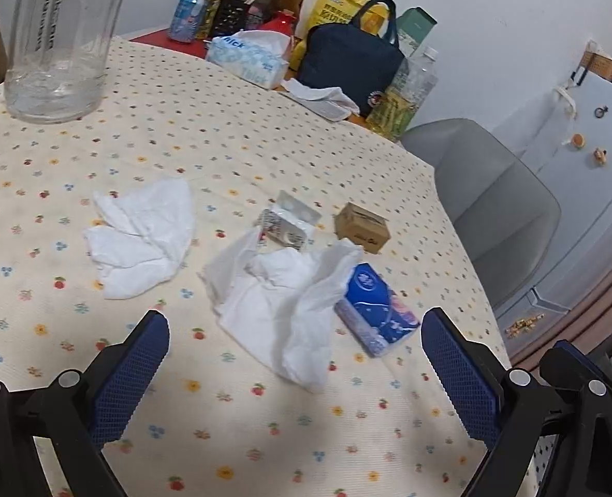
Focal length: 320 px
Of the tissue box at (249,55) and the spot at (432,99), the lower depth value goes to the tissue box at (249,55).
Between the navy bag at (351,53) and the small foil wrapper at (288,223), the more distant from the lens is the navy bag.
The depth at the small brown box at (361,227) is 291 millimetres.
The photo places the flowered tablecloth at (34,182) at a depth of 170 millimetres.
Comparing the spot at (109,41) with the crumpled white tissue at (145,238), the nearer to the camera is the crumpled white tissue at (145,238).
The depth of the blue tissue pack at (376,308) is 226 millimetres.
